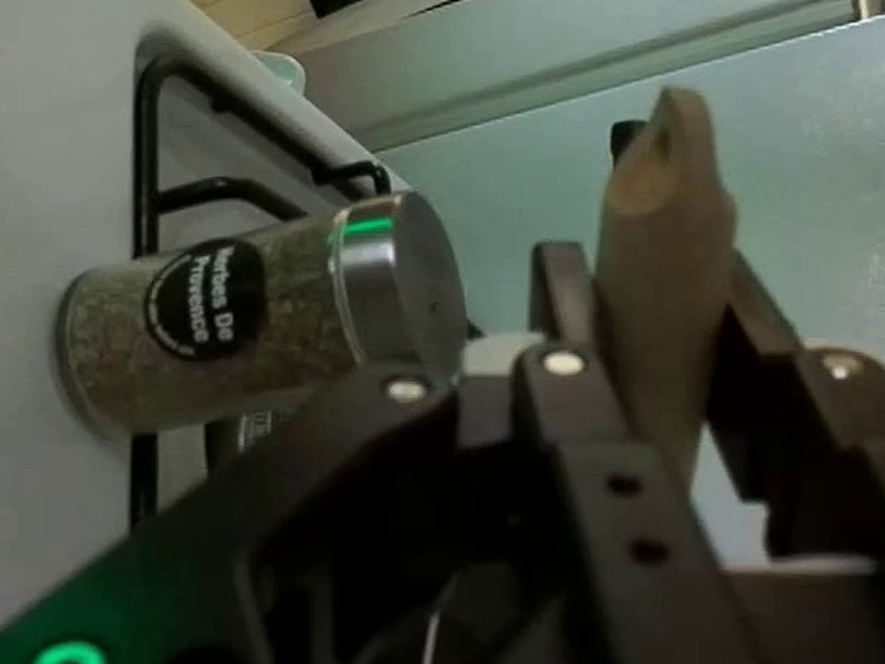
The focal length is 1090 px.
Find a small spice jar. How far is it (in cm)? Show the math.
Position in the image: (215, 326)
Endpoints: (58, 361), (457, 274)
Apparent size = sqrt((457 - 58)^2 + (361 - 274)^2) = 408 px
True size: about 9.5 cm
Depth = focal length * true size / apparent size = 1090 * 9.5 / 408 = 25.4 cm
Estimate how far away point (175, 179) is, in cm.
33.4
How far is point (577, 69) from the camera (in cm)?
64.0
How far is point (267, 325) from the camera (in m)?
0.24
